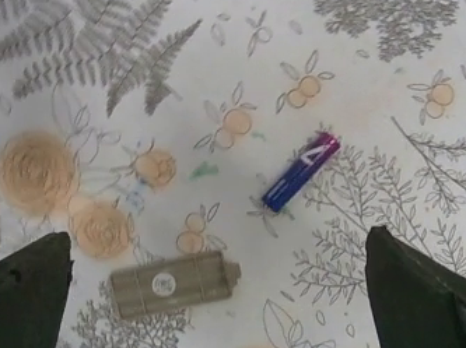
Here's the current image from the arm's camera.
> The small blue-purple cylindrical battery located at [314, 155] — depth? Round it.
About 25 centimeters
> Find the left/right offset of the small blue-purple cylindrical battery located at [314, 155] relative to the tips of the gripper. Round it.
Right: 4 centimeters
